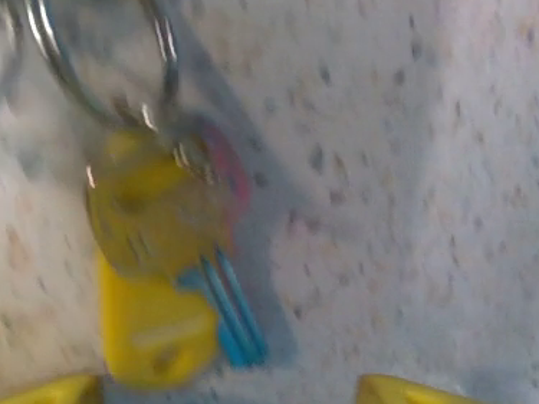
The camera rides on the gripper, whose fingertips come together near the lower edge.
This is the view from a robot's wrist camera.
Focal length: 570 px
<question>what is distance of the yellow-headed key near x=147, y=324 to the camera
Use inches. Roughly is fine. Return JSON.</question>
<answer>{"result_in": 4}</answer>
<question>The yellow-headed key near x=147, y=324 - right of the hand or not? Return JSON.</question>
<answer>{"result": false}</answer>
